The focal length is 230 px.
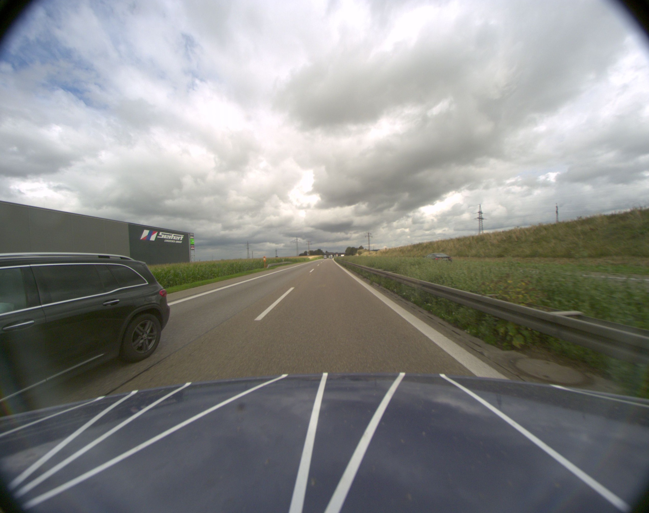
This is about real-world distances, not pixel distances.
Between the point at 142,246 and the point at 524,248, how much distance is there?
92086 millimetres

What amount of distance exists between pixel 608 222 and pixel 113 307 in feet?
117

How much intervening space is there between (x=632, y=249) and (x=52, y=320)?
3025 centimetres

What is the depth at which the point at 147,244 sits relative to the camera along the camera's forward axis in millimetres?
72651

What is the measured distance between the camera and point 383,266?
42.2 ft

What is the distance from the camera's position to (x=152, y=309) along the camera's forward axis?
371 cm

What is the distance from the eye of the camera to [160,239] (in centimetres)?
7839

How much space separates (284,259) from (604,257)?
56474 mm

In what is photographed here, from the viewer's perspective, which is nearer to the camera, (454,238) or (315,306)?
(315,306)

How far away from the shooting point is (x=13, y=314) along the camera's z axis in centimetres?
253

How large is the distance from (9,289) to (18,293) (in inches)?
15.3

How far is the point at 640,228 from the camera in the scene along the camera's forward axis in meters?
18.9

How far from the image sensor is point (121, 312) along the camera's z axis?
10.9ft

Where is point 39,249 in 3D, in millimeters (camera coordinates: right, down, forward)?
(-56779, -1931, 45166)

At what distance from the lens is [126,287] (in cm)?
355

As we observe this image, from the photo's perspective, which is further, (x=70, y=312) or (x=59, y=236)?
(x=59, y=236)

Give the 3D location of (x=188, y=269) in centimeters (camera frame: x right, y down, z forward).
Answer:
(-1342, 99, 2234)

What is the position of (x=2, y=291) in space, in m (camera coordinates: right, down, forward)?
(-3.21, 0.33, 2.26)

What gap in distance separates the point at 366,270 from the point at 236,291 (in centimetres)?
890

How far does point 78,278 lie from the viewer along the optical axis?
299 cm

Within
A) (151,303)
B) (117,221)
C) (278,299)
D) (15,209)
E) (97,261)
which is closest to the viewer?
(151,303)

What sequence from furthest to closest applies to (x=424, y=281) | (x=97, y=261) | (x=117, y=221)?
(x=117, y=221)
(x=97, y=261)
(x=424, y=281)
